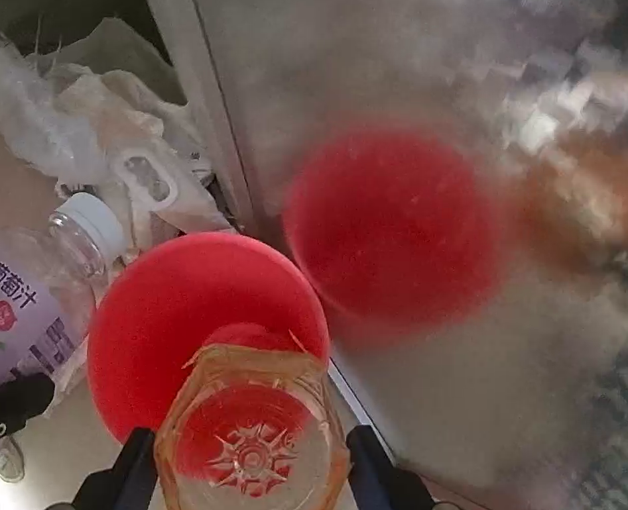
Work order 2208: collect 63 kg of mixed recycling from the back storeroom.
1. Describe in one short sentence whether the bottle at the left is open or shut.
The bottle is shut with its cap on.
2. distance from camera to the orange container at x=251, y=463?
0.090 meters.
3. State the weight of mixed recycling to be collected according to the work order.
63 kg
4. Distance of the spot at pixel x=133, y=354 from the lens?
0.375 meters.
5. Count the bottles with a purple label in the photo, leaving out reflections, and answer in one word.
One
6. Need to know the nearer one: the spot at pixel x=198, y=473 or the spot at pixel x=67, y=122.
The spot at pixel x=198, y=473.
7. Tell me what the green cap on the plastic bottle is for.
The bottle's cap is white, not green.
